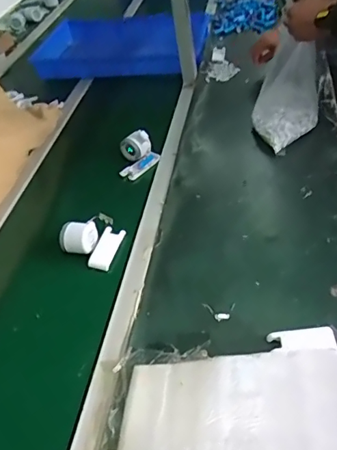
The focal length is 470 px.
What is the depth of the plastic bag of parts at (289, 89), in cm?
111.8
